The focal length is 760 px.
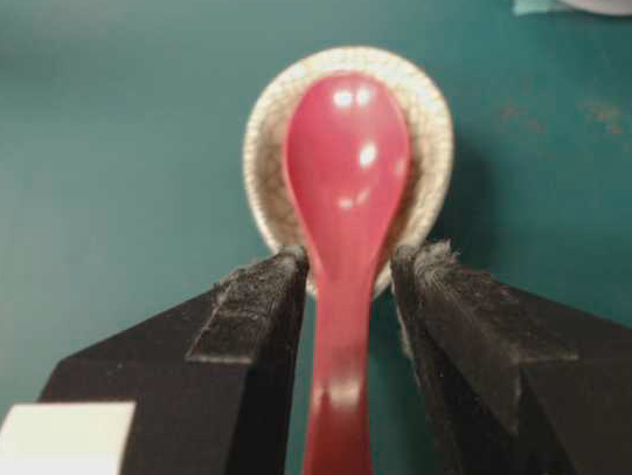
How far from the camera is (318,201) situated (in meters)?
0.220

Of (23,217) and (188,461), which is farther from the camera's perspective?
(23,217)

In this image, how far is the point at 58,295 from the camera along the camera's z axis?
9.39 inches

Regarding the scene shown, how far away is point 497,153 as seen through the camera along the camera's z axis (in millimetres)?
251

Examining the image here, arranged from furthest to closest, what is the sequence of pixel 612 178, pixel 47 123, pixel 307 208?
pixel 47 123 → pixel 612 178 → pixel 307 208

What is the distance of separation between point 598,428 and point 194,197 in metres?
0.191

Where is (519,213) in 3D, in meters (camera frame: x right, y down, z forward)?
(0.064, -0.008, 0.239)

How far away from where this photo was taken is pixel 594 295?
0.222m

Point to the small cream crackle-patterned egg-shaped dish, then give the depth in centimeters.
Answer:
[266,145], 23.4 centimeters

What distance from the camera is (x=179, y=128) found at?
270 millimetres

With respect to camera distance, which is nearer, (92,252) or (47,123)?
(92,252)

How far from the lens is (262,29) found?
29.2 cm

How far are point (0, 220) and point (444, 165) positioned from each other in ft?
0.489

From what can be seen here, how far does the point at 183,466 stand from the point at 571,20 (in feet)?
0.827

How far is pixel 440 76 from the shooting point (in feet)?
0.890

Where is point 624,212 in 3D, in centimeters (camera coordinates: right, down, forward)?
(9.5, -0.8, 23.5)

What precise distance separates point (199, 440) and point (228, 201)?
0.177 m

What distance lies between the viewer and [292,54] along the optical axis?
28.4cm
